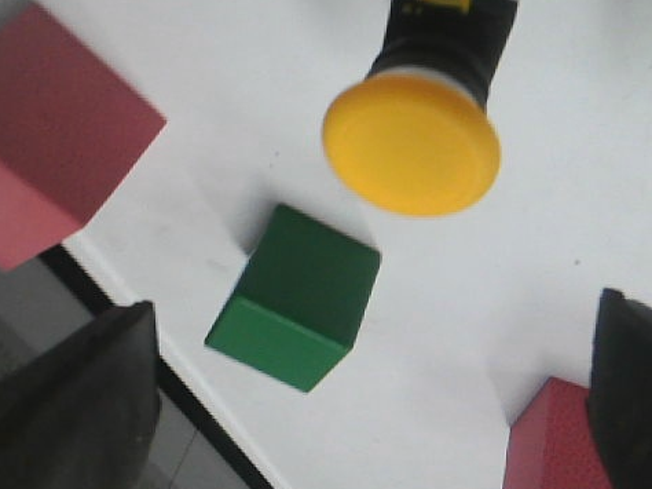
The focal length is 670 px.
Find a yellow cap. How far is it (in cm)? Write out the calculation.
Position in the image: (410, 141)
Endpoints: (323, 143), (498, 143)
Size in pixels = 498 - 323 = 175 px
Actual size: about 3.5 cm
Depth = focal length * actual size / size in pixels = 670 * 3.5 / 175 = 13.4 cm
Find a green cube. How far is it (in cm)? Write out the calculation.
Position in the image: (290, 318)
Endpoints: (265, 370), (335, 231)
Size in pixels = sqrt((335 - 265)^2 + (370 - 231)^2) = 156 px
Actual size: about 6.2 cm
Depth = focal length * actual size / size in pixels = 670 * 6.2 / 156 = 26.6 cm
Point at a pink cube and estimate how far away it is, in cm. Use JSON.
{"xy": [36, 130], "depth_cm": 21.4}
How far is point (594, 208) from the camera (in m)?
0.228
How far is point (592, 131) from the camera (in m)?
0.206
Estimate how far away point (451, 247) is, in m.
0.263
